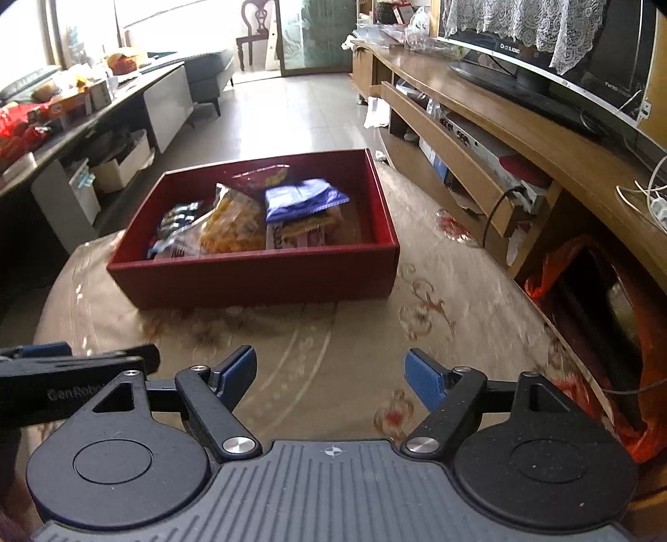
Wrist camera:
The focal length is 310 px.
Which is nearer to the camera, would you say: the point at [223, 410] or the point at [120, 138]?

the point at [223, 410]

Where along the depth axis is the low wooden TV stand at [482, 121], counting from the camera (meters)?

about 0.364 m

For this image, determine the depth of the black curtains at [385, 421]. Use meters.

not found

